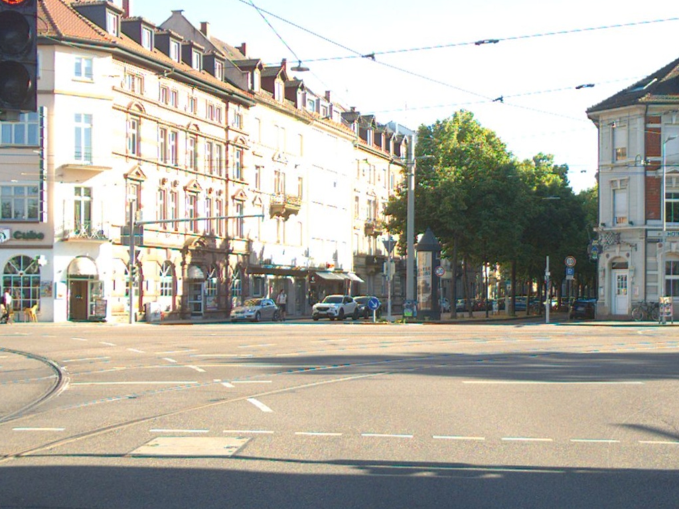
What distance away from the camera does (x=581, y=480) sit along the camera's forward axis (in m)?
8.39

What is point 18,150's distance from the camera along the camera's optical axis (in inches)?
2312

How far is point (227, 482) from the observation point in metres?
8.11

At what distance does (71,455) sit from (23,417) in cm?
297

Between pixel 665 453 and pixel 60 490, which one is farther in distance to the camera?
pixel 665 453

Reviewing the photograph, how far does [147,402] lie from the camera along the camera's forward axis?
1332cm

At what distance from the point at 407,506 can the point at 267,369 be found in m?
11.7

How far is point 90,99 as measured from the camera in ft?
195

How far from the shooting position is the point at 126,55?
60660 millimetres

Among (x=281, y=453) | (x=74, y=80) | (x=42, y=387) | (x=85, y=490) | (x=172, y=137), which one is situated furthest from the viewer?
(x=172, y=137)

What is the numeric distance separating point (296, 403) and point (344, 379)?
11.6ft

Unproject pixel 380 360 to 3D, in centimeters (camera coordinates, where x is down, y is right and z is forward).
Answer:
(199, 82, 2111)

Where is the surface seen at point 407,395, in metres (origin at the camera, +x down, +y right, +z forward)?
(1.82, 0.91, 14.45)

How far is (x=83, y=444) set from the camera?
9.91 metres

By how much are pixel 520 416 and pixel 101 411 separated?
4.86m

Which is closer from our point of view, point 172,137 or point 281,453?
point 281,453

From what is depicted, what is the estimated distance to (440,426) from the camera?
11288 millimetres

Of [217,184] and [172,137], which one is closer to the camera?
[172,137]

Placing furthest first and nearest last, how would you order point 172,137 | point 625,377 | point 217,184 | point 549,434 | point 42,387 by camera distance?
point 217,184 → point 172,137 → point 625,377 → point 42,387 → point 549,434

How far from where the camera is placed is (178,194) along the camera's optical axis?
68.0m

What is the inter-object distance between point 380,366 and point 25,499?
12.4 metres

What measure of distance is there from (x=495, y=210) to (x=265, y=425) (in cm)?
5831

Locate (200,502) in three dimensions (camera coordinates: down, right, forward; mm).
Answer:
(1622, -952, 7391)
